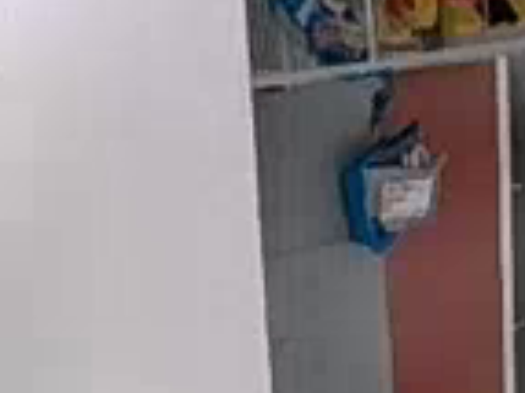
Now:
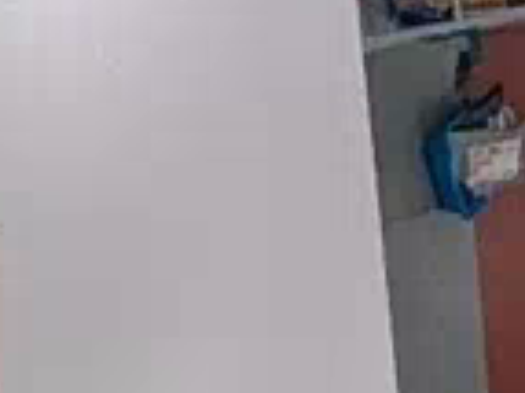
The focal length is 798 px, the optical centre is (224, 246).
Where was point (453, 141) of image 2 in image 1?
[368, 176]
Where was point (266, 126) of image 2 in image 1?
[151, 152]
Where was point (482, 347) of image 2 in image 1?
[390, 376]
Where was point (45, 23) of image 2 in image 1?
out of view
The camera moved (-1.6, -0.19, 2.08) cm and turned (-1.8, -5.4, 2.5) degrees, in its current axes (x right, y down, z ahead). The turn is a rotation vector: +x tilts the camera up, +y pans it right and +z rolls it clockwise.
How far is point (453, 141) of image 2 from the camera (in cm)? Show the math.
Match in image 1: (368, 176)
Lens distortion: small
With the camera's turn undone = (368, 176) rotated by (1.8, 5.4, -2.5) degrees = (444, 141)
Shift in x = 444 − 453 = -9 px, too small to triangulate
Estimated depth ≈ 182.5 cm
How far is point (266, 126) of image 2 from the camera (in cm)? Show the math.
Match in image 1: (151, 152)
Lens distortion: small
With the camera's turn undone = (151, 152) rotated by (1.8, 5.4, -2.5) degrees = (222, 129)
Shift in x = 222 − 266 = -44 px
Pixels from centre = 222 − 224 = -2 px
Depth = (focal length × move right − pixels from centre × move ahead) ÷ shift = (798 × (-1.6) − (-2) × 2.08) ÷ (-44) = (-1276.8 − (-4.16)) ÷ (-44) = -1272.64 ÷ (-44) = 28.9 cm
